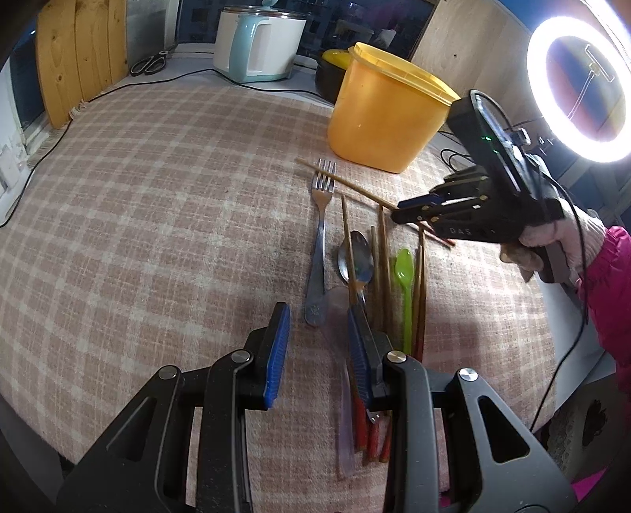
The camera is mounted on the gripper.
Along the camera's viewing axis, the black pot at pixel [329, 75] is 38.0 cm out.
Of pixel [460, 398] and pixel [315, 57], the camera is farther from pixel [315, 57].
Looking at pixel [189, 64] and pixel [407, 420], the one further back is pixel [189, 64].
